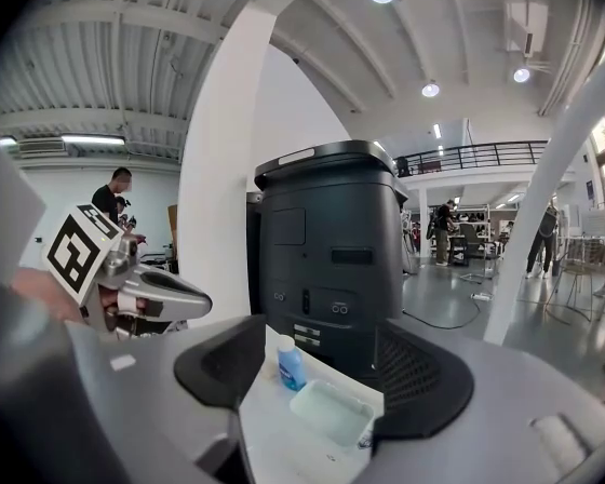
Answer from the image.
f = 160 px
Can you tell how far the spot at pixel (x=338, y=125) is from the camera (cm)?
254.9
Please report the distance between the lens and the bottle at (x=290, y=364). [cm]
24.2
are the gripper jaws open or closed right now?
they're open, with a clear gap between them.
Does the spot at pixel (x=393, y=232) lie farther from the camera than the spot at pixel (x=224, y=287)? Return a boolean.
False
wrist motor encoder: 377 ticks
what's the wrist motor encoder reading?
377 ticks
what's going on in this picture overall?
it's a wide fisheye view of a big bright workshop-like space, with a large dark machine or case standing behind a white surface that holds a small bottle and a pale shallow tray. there are people in the background on both sides, and a gripper with a black and white square marker on the left. an upper level with a dark railing is visible at the back right.
